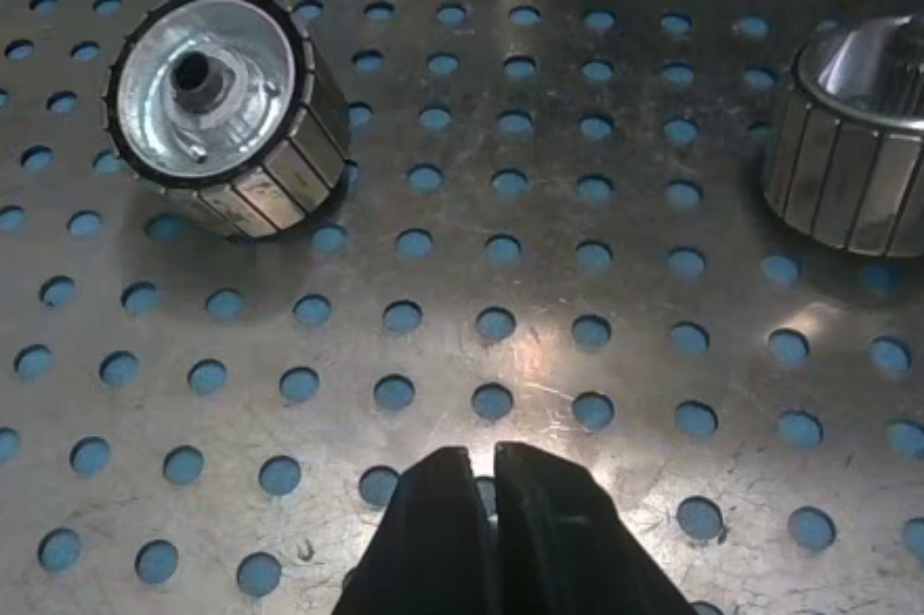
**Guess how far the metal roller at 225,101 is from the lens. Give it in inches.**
The depth is 5 inches.

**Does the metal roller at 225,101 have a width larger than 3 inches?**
no

